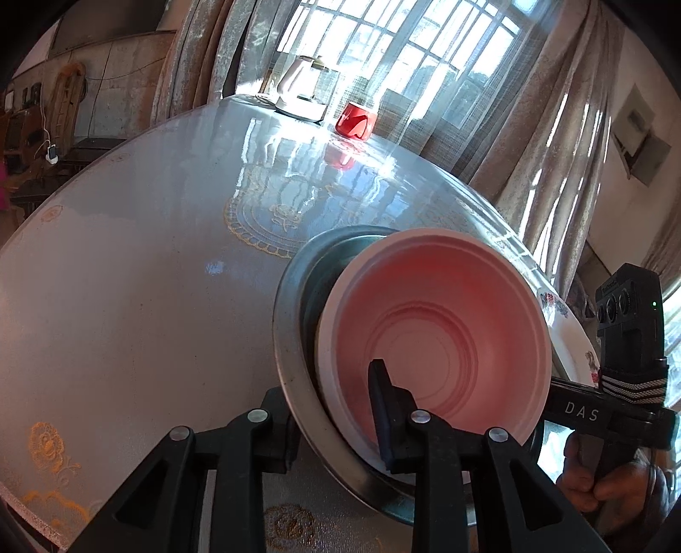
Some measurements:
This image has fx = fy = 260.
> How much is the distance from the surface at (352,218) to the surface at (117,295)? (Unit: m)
0.233 metres
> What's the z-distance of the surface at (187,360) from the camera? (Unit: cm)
11.5 centimetres
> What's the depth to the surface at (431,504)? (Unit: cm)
4.3 centimetres
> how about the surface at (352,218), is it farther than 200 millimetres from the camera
yes
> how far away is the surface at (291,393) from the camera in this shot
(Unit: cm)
7.4 centimetres
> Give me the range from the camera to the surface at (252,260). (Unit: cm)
17.8 centimetres
